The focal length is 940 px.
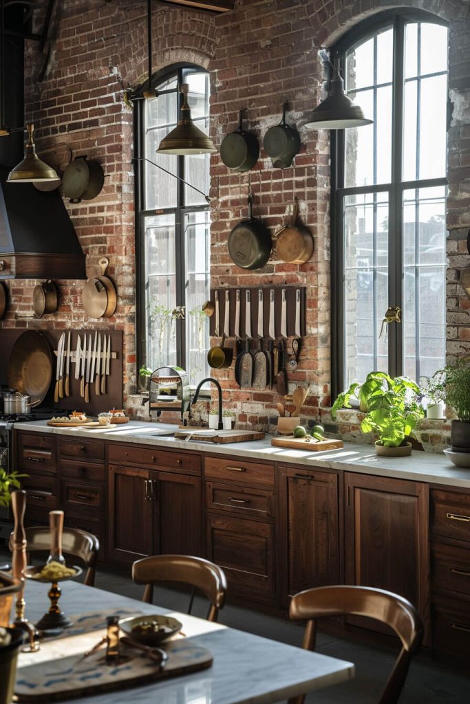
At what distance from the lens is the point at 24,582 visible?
8.48 feet

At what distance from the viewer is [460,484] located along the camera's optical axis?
4359 mm

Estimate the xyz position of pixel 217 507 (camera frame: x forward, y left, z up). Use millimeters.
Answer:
(5598, 106, -928)

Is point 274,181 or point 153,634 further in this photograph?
point 274,181

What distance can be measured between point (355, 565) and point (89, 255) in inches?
140

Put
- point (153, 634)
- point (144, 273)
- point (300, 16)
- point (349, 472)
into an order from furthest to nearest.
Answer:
point (144, 273)
point (300, 16)
point (349, 472)
point (153, 634)

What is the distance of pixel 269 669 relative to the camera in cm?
235

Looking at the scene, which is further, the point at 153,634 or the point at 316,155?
the point at 316,155

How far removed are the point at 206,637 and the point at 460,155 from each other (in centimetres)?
329

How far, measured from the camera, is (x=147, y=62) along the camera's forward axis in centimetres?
687

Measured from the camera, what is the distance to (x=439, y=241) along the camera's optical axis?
5.33 metres

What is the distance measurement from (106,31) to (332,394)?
338 centimetres

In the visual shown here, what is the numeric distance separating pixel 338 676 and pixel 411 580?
7.89 ft

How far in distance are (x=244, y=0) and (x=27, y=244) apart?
2.41 m

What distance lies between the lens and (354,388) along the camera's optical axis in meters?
5.34

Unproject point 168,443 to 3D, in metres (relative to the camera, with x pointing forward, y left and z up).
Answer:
(5.83, 0.41, -0.57)

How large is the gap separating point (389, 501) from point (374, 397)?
2.09 feet

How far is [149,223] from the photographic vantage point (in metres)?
7.09

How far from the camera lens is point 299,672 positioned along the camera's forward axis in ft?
7.64

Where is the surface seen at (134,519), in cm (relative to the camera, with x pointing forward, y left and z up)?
(611, 65, -109)

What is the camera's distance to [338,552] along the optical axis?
4969 mm

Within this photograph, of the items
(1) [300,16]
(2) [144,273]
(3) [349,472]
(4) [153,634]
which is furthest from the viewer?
(2) [144,273]
